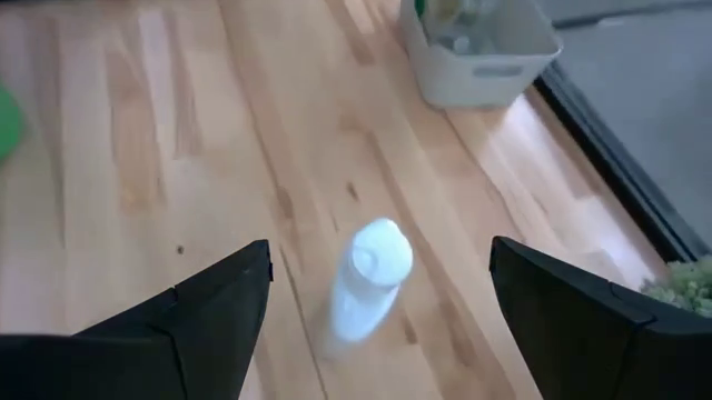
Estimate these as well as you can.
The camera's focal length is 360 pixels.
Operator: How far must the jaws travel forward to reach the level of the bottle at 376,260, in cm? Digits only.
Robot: 3.4
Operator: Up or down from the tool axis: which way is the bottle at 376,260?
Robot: down
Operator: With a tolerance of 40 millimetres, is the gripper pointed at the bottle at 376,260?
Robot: yep
